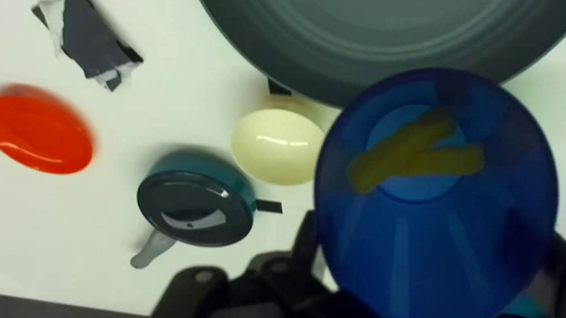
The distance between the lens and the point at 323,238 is 135 millimetres.
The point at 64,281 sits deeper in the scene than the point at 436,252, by 513 millimetres.
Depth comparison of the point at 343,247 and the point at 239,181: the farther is the point at 239,181.
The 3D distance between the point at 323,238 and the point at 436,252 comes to 52 millimetres.
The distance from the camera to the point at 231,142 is 404 millimetres.
